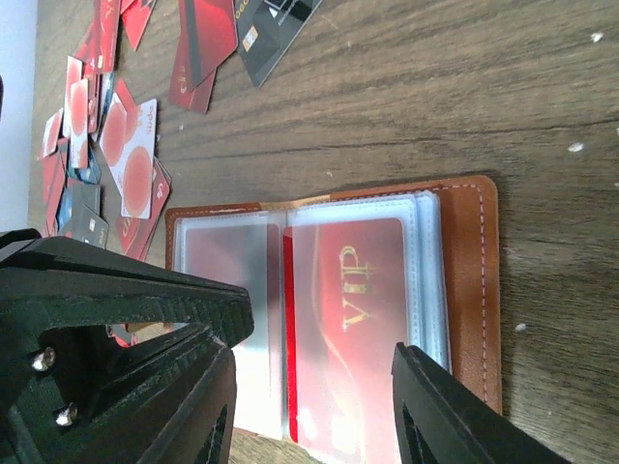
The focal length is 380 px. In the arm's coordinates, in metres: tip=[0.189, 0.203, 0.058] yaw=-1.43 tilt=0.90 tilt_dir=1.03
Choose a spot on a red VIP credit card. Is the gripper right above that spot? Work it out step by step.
Red VIP credit card: at (351, 324)
Spot straight below the gripper: (391, 346)
Error right in the picture ≈ -0.015 m
Error up in the picture ≈ 0.005 m
Picture right, in the arm's axes = (cos(yaw), sin(yaw)) = (cos(-1.43), sin(-1.43)) = (0.140, -0.990)
Picture up, in the arm's axes = (-sin(yaw), cos(yaw)) = (0.990, 0.140)
Move = error right × picture right + error up × picture up = -0.015 × (0.140, -0.990) + 0.005 × (0.990, 0.140) = (0.003, 0.016) m
Goal = tip + move = (0.189, 0.203) + (0.003, 0.016) = (0.192, 0.219) m
Distance to move = √(0.003² + 0.016²) = 0.016 m
Lined up (within 0.02 m)? 0.016 < 0.02, so yes
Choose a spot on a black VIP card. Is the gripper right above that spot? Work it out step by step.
Black VIP card: at (269, 24)
Spot straight below the gripper: (391, 346)
Error right in the picture ≈ -0.070 m
Error up in the picture ≈ 0.141 m
Picture right, in the arm's axes = (cos(yaw), sin(yaw)) = (cos(-1.43), sin(-1.43)) = (0.140, -0.990)
Picture up, in the arm's axes = (-sin(yaw), cos(yaw)) = (0.990, 0.140)
Move = error right × picture right + error up × picture up = -0.070 × (0.140, -0.990) + 0.141 × (0.990, 0.140) = (0.130, 0.089) m
Goal = tip + move = (0.189, 0.203) + (0.130, 0.089) = (0.319, 0.292) m
Distance to move = √(0.130² + 0.089²) = 0.158 m
Lined up (within 0.02 m)? 0.158 ≥ 0.02, so no
